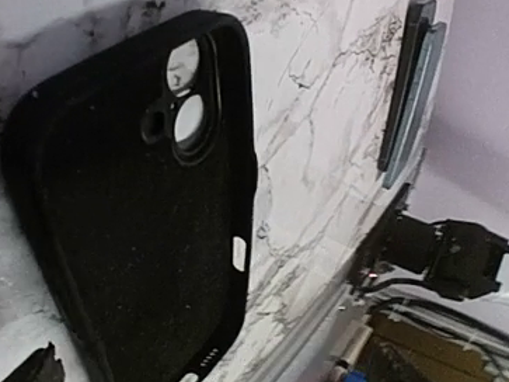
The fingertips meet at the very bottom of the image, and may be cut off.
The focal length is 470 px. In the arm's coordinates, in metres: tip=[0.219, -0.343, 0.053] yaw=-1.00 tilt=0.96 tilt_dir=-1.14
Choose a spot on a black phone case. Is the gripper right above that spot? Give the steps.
Black phone case: at (136, 221)
Spot straight below the gripper: (89, 294)
Gap right in the picture ≈ 0.021 m
Gap up in the picture ≈ 0.009 m
Picture right, in the arm's axes = (cos(yaw), sin(yaw)) = (cos(-1.00), sin(-1.00)) = (0.540, -0.841)
Picture up, in the arm's axes = (-sin(yaw), cos(yaw)) = (0.841, 0.540)
Move = gap right · picture right + gap up · picture up = 0.021 · (0.540, -0.841) + 0.009 · (0.841, 0.540) = (0.019, -0.013) m
Goal = tip + move = (0.219, -0.343) + (0.019, -0.013) = (0.238, -0.356) m
Distance to move = √(0.019² + (-0.013)²) = 0.023 m
Lined up (within 0.02 m)? 0.023 ≥ 0.02, so no
